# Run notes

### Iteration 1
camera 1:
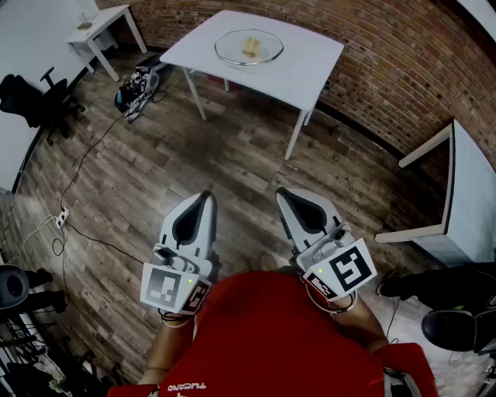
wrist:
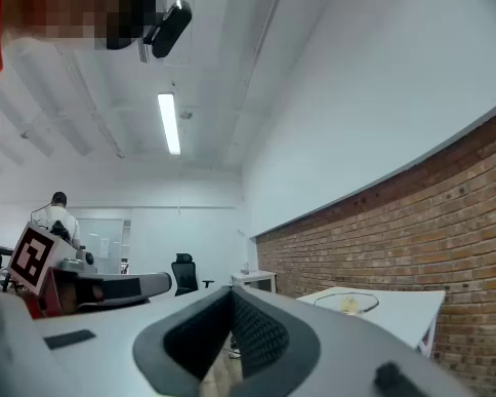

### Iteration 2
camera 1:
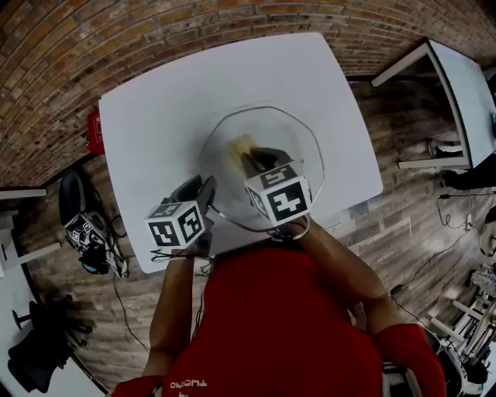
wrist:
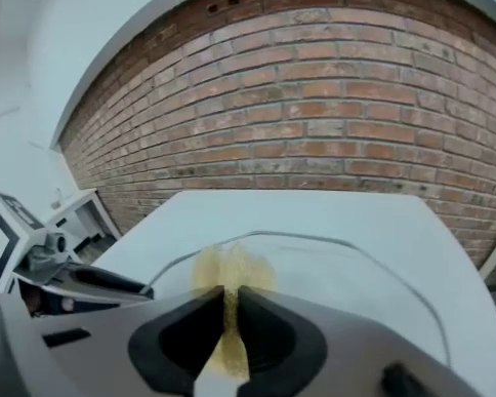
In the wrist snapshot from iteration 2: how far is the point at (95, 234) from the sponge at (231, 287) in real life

Looks like 2.71 m.

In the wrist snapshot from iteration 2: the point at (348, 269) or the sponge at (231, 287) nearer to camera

The sponge at (231, 287) is nearer.

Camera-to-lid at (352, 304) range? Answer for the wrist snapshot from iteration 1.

0.66 m from the camera.

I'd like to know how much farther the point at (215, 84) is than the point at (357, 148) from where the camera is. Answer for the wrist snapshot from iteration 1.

About 0.96 m further away.

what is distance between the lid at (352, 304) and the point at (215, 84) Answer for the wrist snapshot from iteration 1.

2.76 m

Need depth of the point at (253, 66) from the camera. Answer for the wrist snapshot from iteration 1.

Depth: 1.71 m.

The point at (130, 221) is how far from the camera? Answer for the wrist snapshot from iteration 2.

The point at (130, 221) sits about 1.13 m away.

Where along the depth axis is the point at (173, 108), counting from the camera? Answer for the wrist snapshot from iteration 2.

0.55 m or so.

